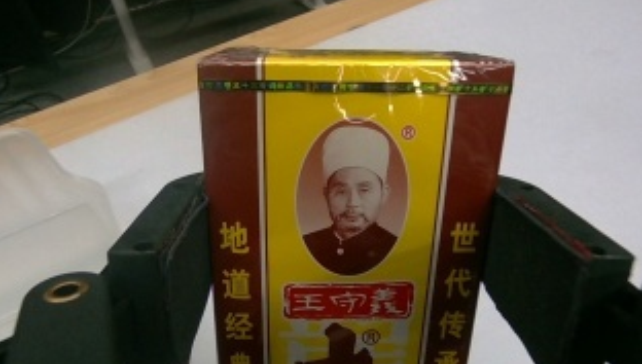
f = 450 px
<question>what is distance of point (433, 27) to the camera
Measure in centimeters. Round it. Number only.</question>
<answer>44</answer>
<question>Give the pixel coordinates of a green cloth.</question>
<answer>Not in the image.</answer>
